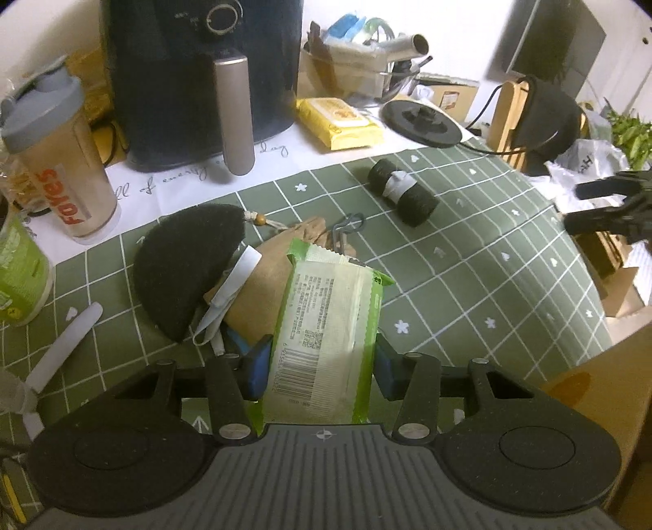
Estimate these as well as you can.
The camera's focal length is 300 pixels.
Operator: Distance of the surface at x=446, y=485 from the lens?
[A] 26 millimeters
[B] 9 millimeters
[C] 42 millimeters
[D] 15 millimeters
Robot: C
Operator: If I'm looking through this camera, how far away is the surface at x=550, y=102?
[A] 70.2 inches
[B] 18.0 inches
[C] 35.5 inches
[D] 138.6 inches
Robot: B
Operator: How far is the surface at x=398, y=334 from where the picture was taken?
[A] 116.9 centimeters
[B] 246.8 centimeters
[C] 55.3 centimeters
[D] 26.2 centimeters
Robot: D
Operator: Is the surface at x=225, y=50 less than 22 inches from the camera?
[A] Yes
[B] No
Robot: A
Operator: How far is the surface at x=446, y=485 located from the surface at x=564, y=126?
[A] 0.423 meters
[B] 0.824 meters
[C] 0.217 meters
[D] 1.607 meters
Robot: B
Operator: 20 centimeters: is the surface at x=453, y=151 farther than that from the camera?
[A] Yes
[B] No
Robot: A
